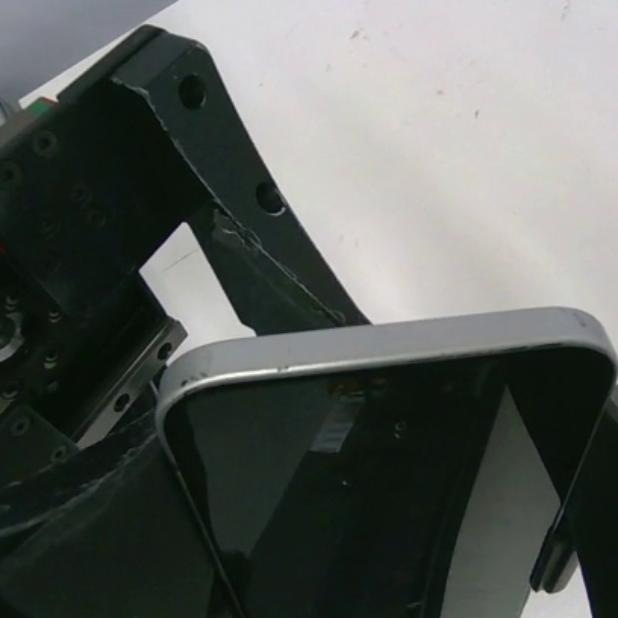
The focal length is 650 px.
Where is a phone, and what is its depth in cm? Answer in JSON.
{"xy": [374, 446], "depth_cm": 10.4}
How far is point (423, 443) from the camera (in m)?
0.105
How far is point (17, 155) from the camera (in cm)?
13.5
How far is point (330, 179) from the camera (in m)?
0.464
